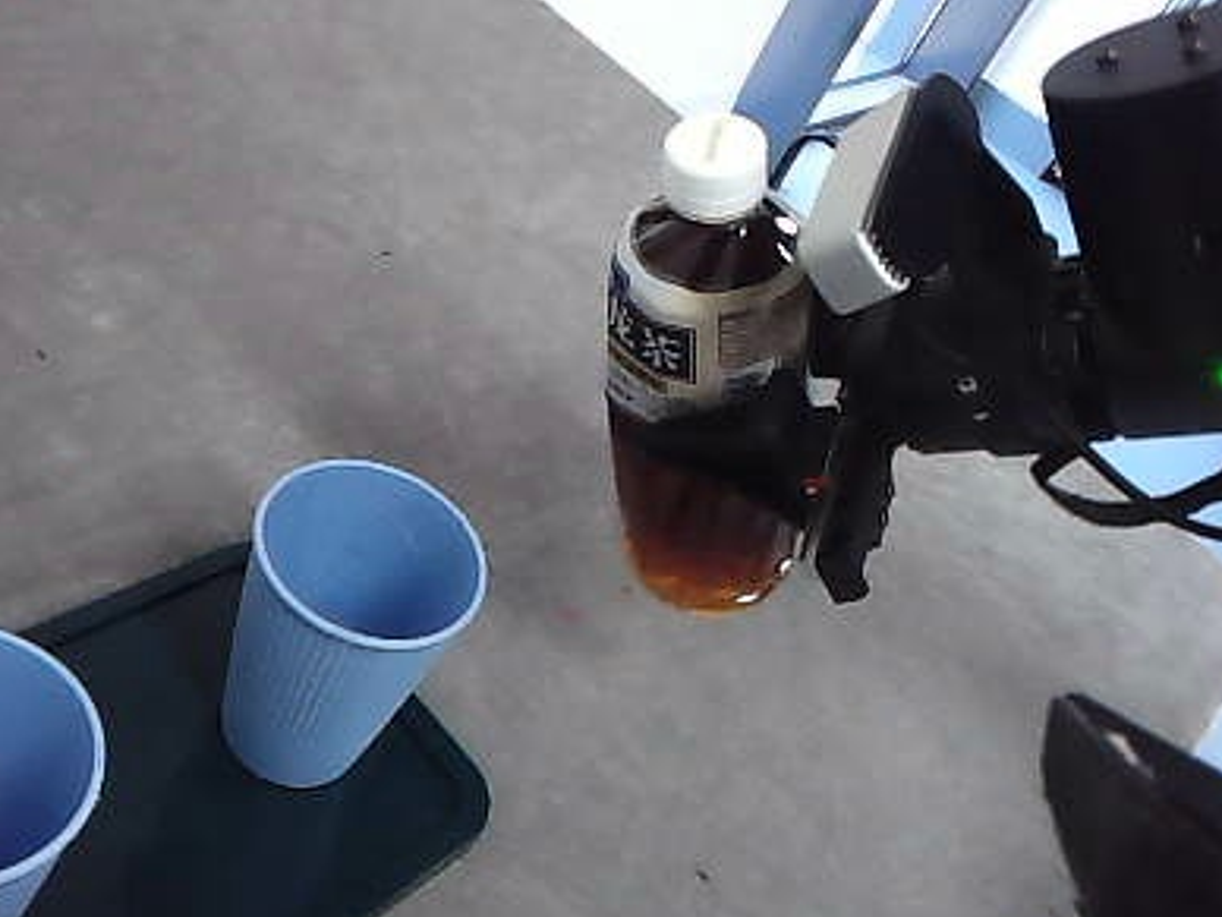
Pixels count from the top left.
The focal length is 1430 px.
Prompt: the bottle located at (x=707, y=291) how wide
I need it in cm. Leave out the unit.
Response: 6.9

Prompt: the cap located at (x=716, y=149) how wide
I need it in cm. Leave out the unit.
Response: 3.3

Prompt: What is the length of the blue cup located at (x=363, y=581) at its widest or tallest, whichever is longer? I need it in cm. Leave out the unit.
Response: 12.5

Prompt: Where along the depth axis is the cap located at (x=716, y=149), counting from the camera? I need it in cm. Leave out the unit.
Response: 45.4

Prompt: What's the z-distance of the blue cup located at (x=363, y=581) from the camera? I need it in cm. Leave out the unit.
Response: 55.5

